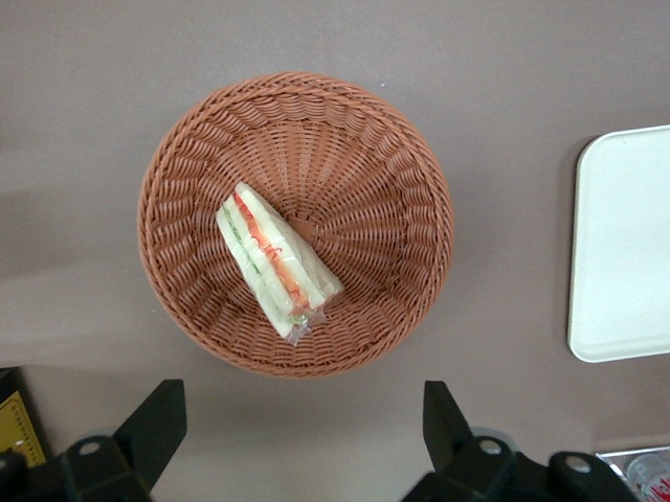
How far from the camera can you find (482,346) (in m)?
0.479

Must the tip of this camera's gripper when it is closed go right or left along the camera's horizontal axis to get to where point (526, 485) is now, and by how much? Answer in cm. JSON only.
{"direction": "right", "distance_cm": 5.8}

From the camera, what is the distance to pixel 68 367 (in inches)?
18.46

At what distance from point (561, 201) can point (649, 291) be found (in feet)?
0.521

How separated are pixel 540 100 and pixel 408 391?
0.352 m

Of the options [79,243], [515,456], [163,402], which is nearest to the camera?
[515,456]

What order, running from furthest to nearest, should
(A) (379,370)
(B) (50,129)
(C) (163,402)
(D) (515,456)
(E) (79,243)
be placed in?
(A) (379,370) → (E) (79,243) → (B) (50,129) → (C) (163,402) → (D) (515,456)

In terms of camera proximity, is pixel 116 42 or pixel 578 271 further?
pixel 578 271

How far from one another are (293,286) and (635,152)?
37.7cm

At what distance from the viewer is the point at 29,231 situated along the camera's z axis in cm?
42.0

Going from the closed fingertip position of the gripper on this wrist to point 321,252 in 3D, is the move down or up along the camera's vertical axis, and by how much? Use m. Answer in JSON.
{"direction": "up", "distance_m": 0.057}

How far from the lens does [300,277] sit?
327 millimetres

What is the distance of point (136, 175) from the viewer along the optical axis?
40.7 centimetres

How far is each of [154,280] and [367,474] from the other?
1.209ft

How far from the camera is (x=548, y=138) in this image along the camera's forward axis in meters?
0.409

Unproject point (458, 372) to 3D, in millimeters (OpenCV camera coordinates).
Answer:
(145, 140, 489)

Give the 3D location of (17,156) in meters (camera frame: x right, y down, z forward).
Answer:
(-0.315, -0.099, 0.397)

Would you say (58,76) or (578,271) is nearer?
(58,76)

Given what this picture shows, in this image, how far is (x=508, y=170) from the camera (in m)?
0.418

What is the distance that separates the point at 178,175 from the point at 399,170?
20.7 centimetres

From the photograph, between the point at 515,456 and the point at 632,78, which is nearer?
the point at 515,456

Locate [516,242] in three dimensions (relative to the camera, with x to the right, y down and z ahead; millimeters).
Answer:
(195, -16, 442)

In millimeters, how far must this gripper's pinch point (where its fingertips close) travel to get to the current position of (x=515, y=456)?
84

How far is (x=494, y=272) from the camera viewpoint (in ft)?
1.481

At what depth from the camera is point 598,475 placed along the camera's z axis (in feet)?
0.301

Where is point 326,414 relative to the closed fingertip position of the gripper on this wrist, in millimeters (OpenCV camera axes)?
(-2, 143, 337)

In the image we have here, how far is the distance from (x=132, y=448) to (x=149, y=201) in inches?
11.42
